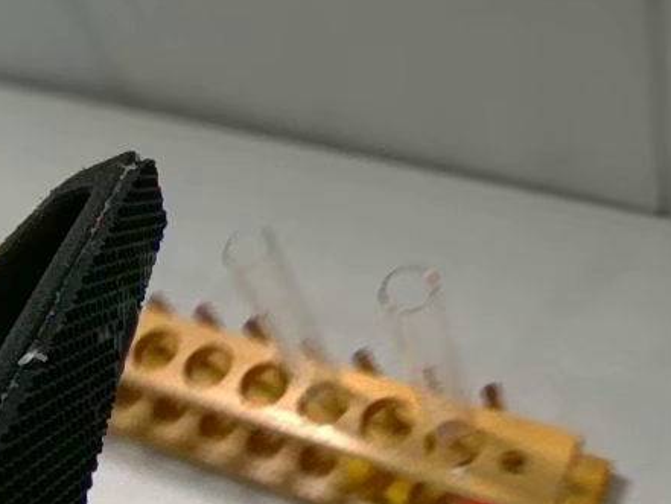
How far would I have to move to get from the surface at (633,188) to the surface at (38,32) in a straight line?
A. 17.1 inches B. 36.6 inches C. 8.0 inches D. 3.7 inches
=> A.
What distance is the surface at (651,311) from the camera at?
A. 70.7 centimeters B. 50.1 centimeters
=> B.
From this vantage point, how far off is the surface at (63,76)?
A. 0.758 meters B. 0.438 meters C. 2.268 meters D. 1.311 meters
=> A.
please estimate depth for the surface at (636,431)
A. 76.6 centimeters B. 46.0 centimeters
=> B.
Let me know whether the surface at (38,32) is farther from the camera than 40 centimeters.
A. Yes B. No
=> A.
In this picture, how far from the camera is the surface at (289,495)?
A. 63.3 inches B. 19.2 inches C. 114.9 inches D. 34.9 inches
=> B.
